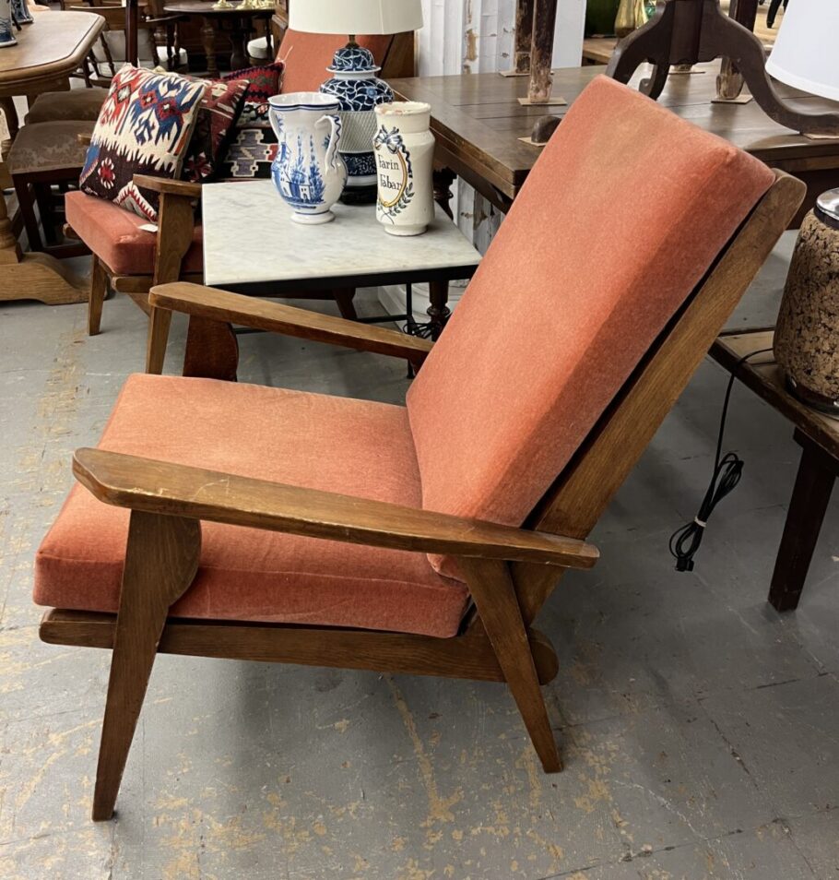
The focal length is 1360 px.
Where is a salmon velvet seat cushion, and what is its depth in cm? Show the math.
Position in the image: (245, 552)
Opposite edges: (76, 489), (463, 585)
Size in the image = sqrt((463 - 76)^2 + (585 - 489)^2) = 399 px
Real size: about 56.4 cm
Distance from the camera = focal length * real size / size in the image = 1360 * 56.4 / 399 = 192.2 cm
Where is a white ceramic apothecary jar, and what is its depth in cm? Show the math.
Position in the image: (404, 167)
Opposite edges: (403, 101), (406, 234)
Size in the image = sqrt((406 - 403)^2 + (234 - 101)^2) = 133 px
Real size: about 24.1 cm
Distance from the camera = focal length * real size / size in the image = 1360 * 24.1 / 133 = 246.4 cm
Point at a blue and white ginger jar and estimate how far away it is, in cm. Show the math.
Position in the image: (358, 109)
Opposite edges: (354, 44), (361, 186)
Size in the image = sqrt((361 - 354)^2 + (186 - 44)^2) = 142 px
Real size: about 27.9 cm
Distance from the camera = focal length * real size / size in the image = 1360 * 27.9 / 142 = 267.2 cm
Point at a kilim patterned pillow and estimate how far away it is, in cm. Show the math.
Position in the image: (141, 136)
Opposite edges: (110, 199), (171, 74)
Size in the image = sqrt((171 - 110)^2 + (199 - 74)^2) = 139 px
Real size: about 31.1 cm
Distance from the camera = focal length * real size / size in the image = 1360 * 31.1 / 139 = 304.3 cm
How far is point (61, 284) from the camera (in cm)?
359.3
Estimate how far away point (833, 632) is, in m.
2.330
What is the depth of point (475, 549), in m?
1.805
